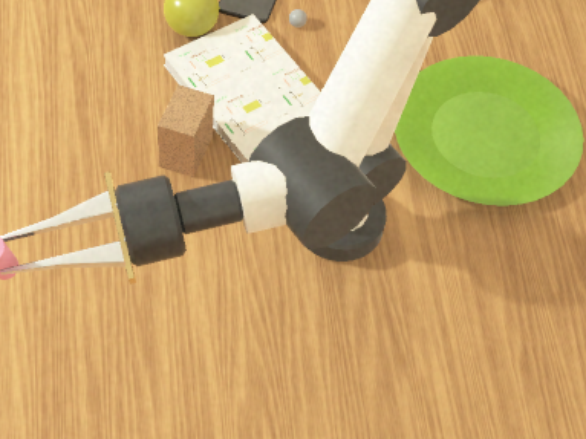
* **depth at the plate seen at (490, 130):** 1.61 metres.
* **camera-to-box seen at (185, 130) distance:** 1.47 metres.
* **farther from lens, pixel (94, 129) or pixel (207, 225):** Pixel (94, 129).
